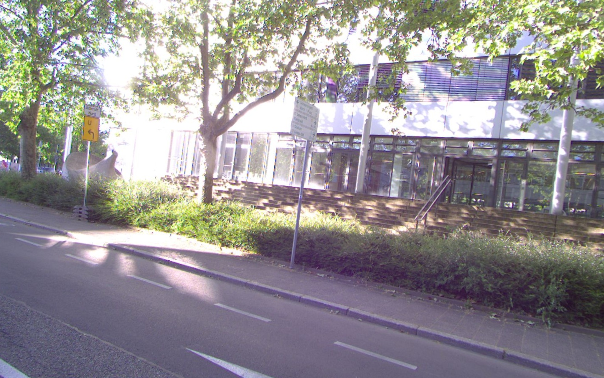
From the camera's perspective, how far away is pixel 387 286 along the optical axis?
8.25 m

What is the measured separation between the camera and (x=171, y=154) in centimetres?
3085

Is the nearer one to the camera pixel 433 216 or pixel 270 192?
pixel 433 216

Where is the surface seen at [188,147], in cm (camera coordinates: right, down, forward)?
(-815, -285, 2993)

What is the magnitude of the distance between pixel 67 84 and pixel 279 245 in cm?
1461

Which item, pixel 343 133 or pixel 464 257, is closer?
pixel 464 257

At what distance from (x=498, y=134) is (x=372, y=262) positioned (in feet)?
45.0

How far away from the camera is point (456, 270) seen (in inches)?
306

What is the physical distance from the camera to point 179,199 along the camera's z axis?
43.5 ft

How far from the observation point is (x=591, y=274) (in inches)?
268

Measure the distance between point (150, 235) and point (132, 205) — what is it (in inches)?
53.8

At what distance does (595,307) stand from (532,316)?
0.90m

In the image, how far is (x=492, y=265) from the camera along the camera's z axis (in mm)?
7659

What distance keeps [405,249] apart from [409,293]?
1.08 metres

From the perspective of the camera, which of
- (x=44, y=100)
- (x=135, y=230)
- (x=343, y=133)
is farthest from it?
(x=343, y=133)

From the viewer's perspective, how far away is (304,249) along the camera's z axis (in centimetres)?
935

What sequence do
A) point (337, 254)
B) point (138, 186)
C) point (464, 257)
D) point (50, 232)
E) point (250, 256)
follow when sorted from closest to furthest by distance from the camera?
point (464, 257) < point (337, 254) < point (250, 256) < point (50, 232) < point (138, 186)

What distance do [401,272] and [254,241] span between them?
11.9ft

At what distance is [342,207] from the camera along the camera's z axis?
17145mm

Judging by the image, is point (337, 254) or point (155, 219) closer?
point (337, 254)

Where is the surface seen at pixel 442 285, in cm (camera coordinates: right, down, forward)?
(264, 176, 786)

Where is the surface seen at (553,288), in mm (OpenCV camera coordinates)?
(3955, 1508, 6602)

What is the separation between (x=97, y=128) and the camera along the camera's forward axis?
43.5 ft
